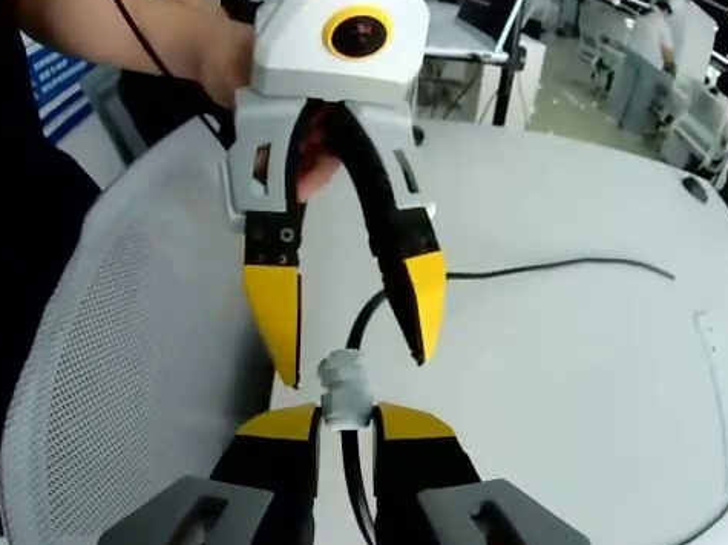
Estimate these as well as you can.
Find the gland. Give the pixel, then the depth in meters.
x=347, y=381, 0.116 metres

